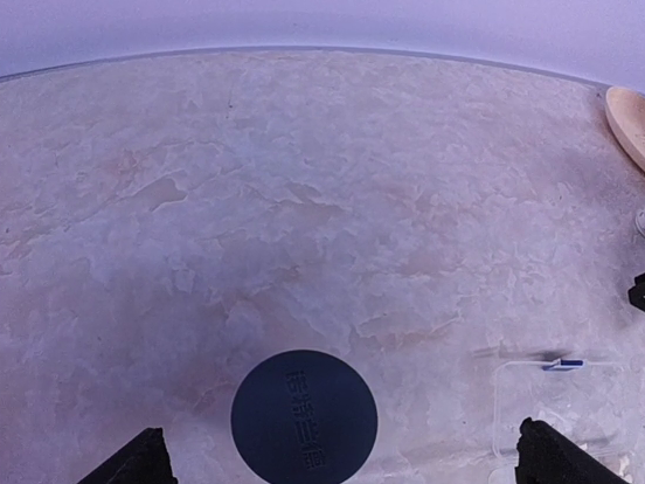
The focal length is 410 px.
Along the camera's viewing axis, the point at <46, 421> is 20.3 cm out.
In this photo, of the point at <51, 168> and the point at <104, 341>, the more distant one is the point at <51, 168>.
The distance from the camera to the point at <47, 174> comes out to 29.8 cm.
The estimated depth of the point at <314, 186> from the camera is 32.4 cm.
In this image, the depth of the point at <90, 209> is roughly 28.7 cm.
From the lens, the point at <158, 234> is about 28.4 cm away.
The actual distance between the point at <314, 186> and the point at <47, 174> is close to 23.3 cm.
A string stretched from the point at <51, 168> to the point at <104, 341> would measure 17.1 cm.
